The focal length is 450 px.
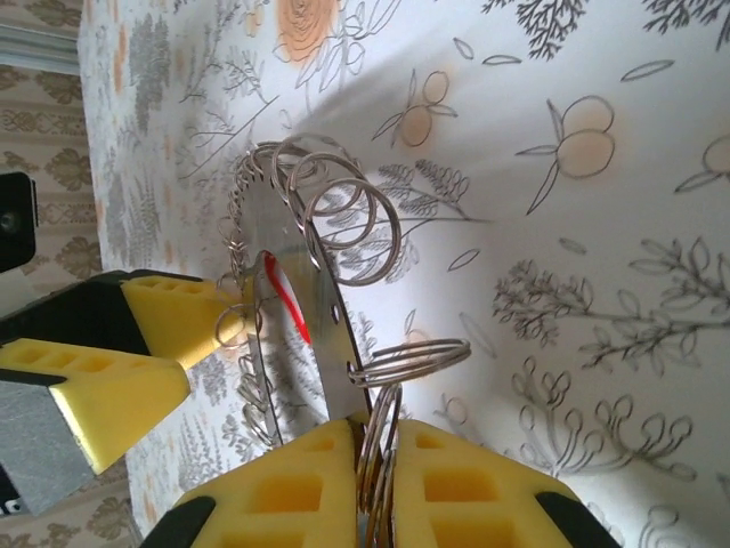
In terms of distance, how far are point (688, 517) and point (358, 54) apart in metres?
0.137

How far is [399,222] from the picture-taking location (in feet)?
0.421

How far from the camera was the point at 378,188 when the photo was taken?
0.440 feet

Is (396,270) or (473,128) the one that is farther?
(396,270)

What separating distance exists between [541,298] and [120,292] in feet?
0.665

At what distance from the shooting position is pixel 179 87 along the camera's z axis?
0.280 meters

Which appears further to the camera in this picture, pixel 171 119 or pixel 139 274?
pixel 171 119

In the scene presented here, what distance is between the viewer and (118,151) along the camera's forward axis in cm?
46.5

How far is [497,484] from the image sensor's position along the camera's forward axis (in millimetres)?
66

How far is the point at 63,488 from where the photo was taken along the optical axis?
0.493ft

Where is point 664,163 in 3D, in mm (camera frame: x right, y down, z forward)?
(50, -19, 74)

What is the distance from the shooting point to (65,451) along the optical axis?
0.145 meters

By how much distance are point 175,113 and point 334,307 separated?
24.6 cm

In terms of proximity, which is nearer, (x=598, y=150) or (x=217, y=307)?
(x=598, y=150)

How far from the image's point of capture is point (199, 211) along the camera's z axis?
27.1 cm

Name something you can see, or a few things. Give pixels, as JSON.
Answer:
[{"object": "keyring", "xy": [396, 365]}]

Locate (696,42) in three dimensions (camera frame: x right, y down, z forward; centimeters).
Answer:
(5.2, -3.6, 6.9)

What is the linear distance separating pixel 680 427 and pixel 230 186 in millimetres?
208
